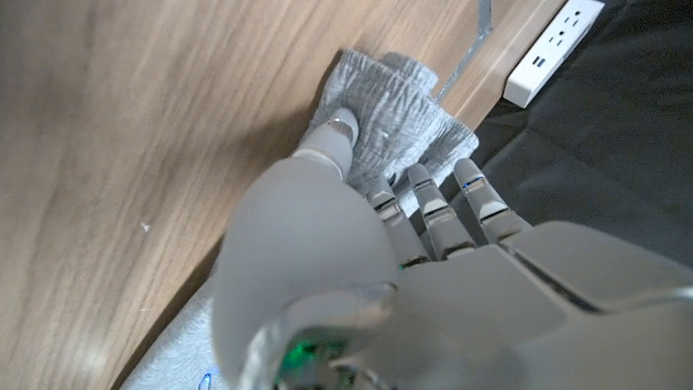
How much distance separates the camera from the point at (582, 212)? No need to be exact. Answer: 40cm
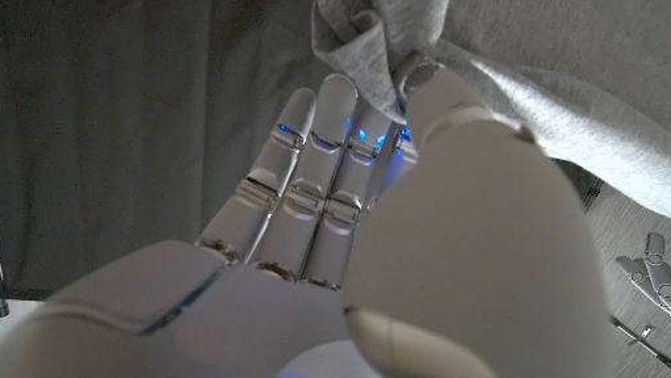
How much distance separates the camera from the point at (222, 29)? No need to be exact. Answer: 60cm
